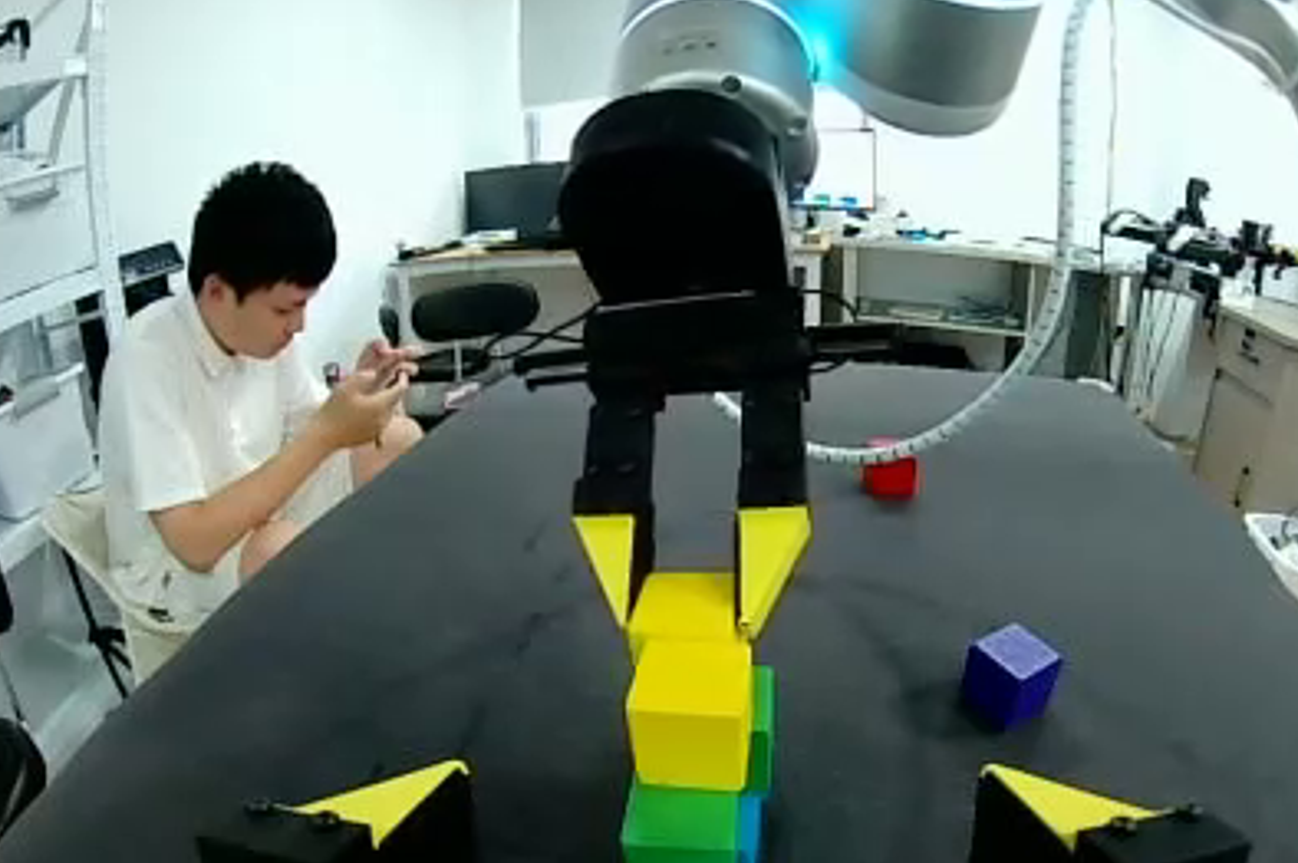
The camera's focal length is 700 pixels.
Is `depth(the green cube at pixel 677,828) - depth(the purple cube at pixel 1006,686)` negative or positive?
negative
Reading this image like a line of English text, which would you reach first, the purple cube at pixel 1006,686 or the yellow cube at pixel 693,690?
the yellow cube
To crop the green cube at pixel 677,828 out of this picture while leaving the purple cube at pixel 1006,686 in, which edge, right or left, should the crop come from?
left
